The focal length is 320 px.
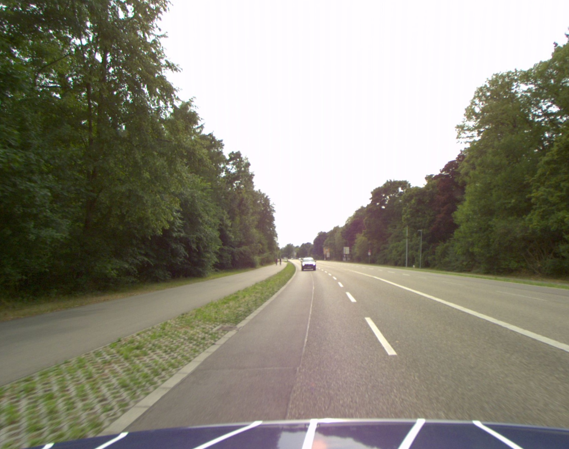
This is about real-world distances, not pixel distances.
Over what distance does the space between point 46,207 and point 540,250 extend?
28205 mm

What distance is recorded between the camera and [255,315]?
368 inches

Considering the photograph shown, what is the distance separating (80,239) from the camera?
1434cm

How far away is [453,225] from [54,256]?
3729cm

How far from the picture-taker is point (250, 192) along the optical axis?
55157 millimetres

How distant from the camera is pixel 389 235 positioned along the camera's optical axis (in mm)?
68041

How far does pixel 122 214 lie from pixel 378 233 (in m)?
68.8

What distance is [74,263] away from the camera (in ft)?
46.1

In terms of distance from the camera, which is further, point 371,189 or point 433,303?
point 371,189

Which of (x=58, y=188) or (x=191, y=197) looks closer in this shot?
(x=58, y=188)

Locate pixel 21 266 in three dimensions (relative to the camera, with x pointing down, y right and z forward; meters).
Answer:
(1.36, -7.95, 10.48)

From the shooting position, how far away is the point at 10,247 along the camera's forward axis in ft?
32.0

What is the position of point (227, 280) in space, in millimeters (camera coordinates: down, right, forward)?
(4271, -4139, 24064)

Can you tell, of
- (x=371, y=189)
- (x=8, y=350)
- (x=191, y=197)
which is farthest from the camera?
(x=371, y=189)

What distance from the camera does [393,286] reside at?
51.1 feet

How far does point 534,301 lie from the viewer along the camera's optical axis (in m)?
9.50

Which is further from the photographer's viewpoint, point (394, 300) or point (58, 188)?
point (58, 188)

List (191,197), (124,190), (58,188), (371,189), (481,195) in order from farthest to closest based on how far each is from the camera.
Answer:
1. (371,189)
2. (481,195)
3. (191,197)
4. (124,190)
5. (58,188)

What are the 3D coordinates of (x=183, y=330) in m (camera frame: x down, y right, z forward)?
(2.49, -2.30, 7.40)

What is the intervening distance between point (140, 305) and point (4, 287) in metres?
3.75

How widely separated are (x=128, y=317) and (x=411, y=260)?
158ft

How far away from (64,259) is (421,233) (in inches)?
1790

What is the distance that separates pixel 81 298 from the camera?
13.6 metres
